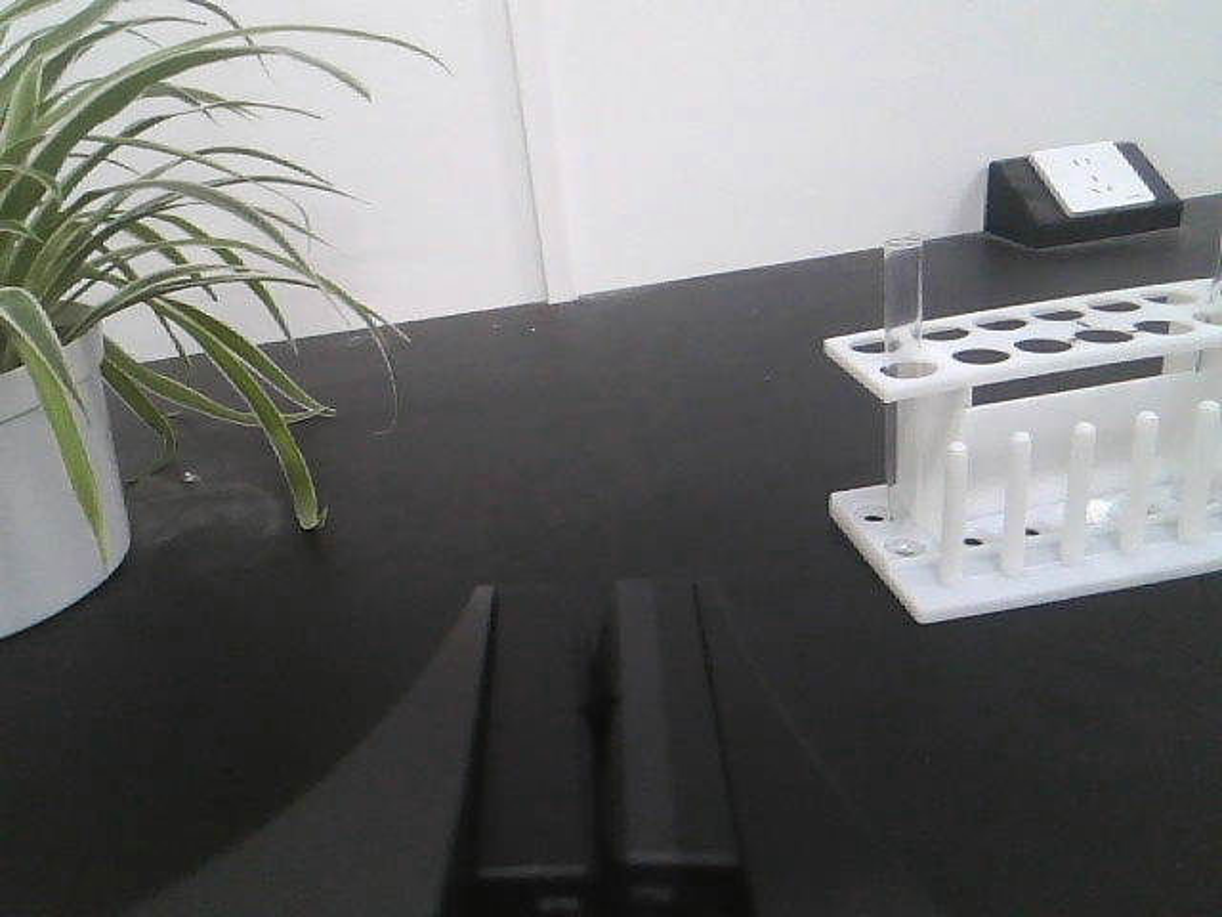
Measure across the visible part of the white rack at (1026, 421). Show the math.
Actual span ≈ 14.0 cm
Endpoints: (1008, 309), (1055, 599)
Apparent span = sqrt((1055 - 1008)^2 + (599 - 309)^2) = 294 px
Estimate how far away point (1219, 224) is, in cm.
88.6
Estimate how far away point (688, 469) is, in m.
0.55
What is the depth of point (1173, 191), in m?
0.88
